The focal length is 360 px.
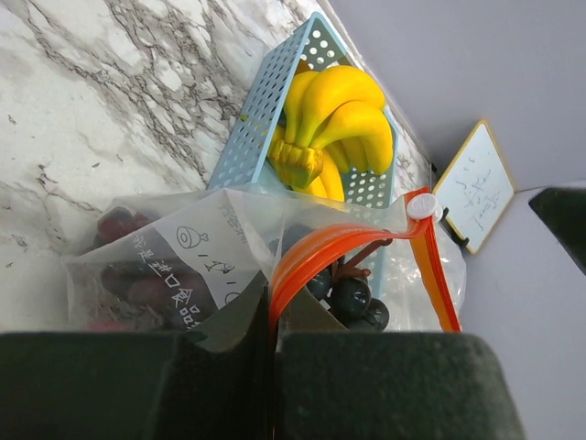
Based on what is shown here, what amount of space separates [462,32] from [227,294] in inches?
26.39

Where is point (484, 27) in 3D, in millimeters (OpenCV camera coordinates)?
(322, -336, 607)

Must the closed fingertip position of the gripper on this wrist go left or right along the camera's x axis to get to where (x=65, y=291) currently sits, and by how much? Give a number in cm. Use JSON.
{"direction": "left", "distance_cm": 14.6}

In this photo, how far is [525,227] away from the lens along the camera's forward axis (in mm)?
900

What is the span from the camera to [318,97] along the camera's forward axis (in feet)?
1.12

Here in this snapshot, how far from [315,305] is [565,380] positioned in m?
0.86

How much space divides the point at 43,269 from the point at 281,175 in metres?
0.22

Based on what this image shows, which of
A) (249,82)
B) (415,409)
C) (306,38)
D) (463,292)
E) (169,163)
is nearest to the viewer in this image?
(415,409)

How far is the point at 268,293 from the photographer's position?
0.11 m

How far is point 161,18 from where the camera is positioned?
336 millimetres

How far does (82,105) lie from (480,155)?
2.591ft

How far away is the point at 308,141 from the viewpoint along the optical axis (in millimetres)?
350

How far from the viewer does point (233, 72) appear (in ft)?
1.31

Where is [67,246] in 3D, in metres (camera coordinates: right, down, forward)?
(-0.156, 0.014, 0.242)

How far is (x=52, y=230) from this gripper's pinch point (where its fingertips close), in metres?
0.18

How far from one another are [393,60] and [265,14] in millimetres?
329

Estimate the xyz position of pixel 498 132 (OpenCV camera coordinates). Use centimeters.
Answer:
(45.1, -20.6, 79.3)

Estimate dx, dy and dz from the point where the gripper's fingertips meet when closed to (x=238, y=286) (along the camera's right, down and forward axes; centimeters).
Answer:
(-1.9, 1.0, 1.5)

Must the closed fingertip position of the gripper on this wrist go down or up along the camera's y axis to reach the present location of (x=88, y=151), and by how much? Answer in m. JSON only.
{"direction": "up", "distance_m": 0.073}

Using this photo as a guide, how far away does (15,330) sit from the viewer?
0.698 feet

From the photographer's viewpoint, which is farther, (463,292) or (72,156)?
(463,292)

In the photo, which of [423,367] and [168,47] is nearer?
[423,367]

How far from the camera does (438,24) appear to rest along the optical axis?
0.62 meters

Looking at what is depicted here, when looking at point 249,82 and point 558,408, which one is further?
point 558,408

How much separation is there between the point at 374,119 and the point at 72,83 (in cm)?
27.3

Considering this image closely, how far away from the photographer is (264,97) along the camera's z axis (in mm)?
357

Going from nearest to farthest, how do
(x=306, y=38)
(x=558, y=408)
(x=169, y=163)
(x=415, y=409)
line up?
(x=415, y=409) < (x=169, y=163) < (x=306, y=38) < (x=558, y=408)
